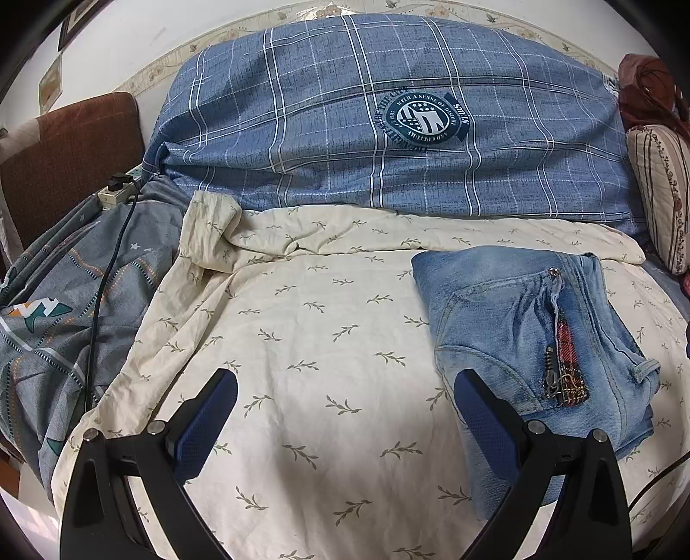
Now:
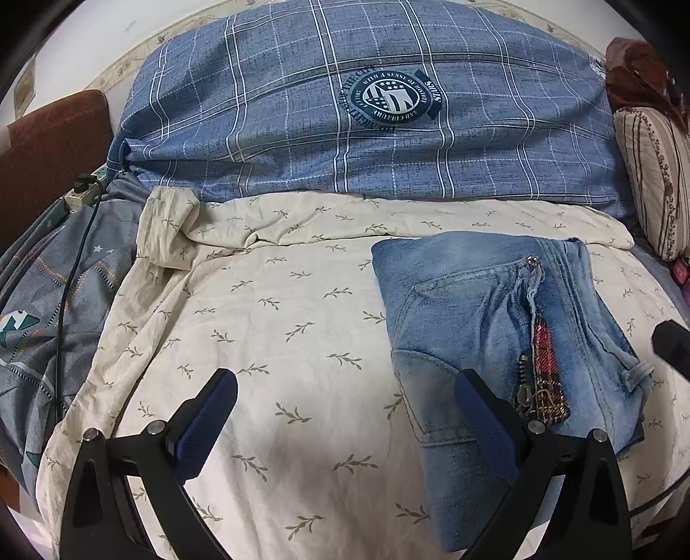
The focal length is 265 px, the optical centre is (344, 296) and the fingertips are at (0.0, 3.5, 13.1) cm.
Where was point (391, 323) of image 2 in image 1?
[434, 324]
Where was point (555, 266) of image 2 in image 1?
[573, 277]
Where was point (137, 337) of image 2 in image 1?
[178, 333]
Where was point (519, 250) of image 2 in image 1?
[542, 263]
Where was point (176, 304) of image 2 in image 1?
[219, 304]
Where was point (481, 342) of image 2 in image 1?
[514, 337]
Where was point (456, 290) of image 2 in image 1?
[490, 296]
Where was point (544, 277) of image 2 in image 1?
[563, 285]
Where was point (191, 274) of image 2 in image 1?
[233, 277]
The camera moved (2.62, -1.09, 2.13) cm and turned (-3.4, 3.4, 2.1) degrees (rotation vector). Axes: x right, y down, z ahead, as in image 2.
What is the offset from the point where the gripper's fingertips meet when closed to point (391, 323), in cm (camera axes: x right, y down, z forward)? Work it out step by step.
Same point in image 1: (434, 324)
Lens distortion: too large to triangulate
Depth by eye: about 18.5 cm
Right of the camera = (x - centre x) * depth / focal length = (391 - 344) * 18.5 / 265 = 3.3 cm
Down from the camera = (y - centre y) * depth / focal length = (323 - 296) * 18.5 / 265 = 1.9 cm
From the fingertips = (right, down, depth) - fingertips = (3.3, 1.9, 18.5) - (0.0, 3.5, 13.1) = (3.3, -1.6, 5.4) cm
Between the fingers? no
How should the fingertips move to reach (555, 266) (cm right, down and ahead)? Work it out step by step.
Same point in image 1: (573, 277)
Lens distortion: too large to triangulate
Depth by eye: about 15.5 cm
Right of the camera: about 16.3 cm
Down from the camera: about -2.3 cm
From the fingertips = (right, down, depth) - fingertips = (16.3, -2.3, 15.5) - (0.0, 3.5, 13.1) = (16.3, -5.8, 2.4) cm
Between the fingers? no
